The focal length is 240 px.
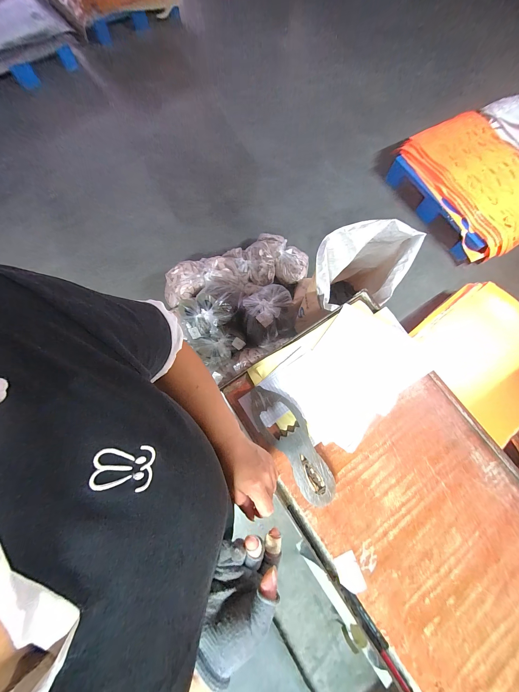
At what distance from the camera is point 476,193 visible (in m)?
1.44

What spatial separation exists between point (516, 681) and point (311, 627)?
80.7cm

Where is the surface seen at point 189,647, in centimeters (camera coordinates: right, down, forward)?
(-5.4, 23.2, 18.3)

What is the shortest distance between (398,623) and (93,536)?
0.68 meters

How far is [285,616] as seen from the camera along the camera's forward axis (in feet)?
3.32

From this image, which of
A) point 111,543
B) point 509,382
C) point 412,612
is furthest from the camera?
point 509,382

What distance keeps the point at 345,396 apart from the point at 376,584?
0.39 meters

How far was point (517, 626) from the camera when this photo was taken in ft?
1.62

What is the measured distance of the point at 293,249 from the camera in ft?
4.49

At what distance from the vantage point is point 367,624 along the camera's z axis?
48.7 cm

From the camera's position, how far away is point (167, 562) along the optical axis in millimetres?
170

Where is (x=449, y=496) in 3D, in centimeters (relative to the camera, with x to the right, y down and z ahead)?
(44.1, 34.9, 55.2)

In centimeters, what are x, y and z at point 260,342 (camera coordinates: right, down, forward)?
(0.3, -1.9, 116.7)

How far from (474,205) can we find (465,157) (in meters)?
0.29

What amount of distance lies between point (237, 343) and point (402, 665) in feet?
3.40

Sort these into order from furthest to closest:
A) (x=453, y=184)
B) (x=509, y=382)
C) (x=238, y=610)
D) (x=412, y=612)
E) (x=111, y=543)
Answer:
(x=453, y=184), (x=509, y=382), (x=412, y=612), (x=238, y=610), (x=111, y=543)

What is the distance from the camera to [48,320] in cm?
15.5

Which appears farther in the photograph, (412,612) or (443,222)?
(443,222)

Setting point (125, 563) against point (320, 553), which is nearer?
point (125, 563)

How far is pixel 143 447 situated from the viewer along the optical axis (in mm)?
177

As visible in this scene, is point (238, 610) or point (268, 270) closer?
point (238, 610)

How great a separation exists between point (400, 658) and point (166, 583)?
0.65 m

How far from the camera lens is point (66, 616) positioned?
12.6 centimetres
